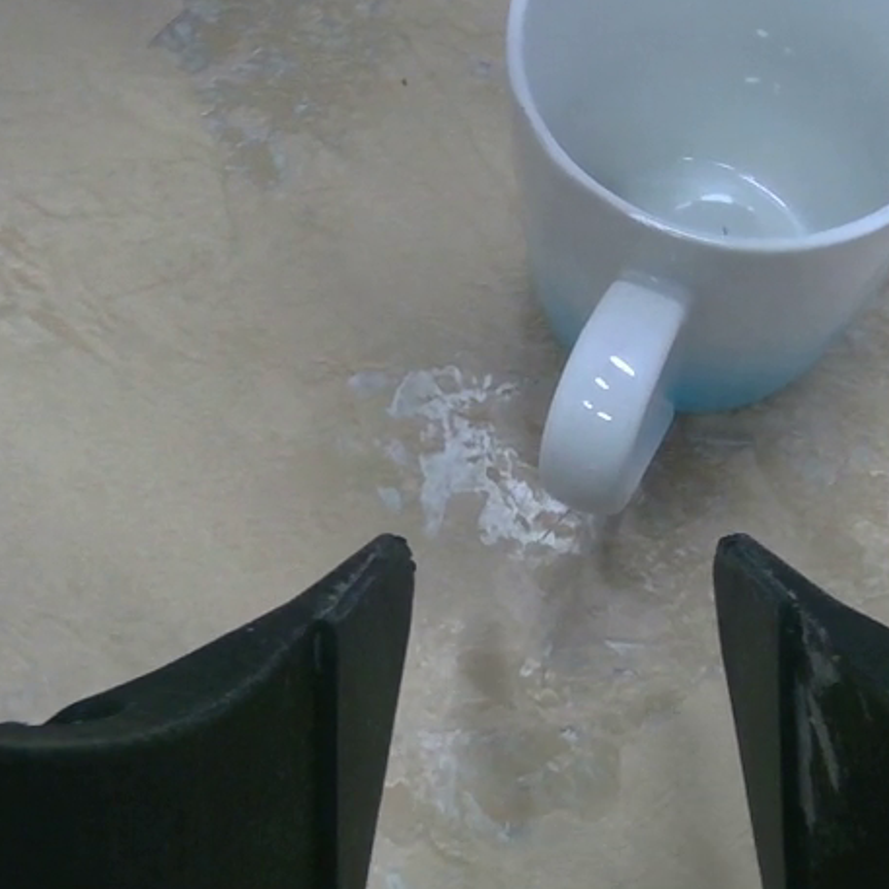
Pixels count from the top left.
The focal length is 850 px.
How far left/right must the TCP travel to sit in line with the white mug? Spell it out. right forty-seven millimetres
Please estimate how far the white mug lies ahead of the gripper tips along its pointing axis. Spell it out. one hundred twenty-four millimetres
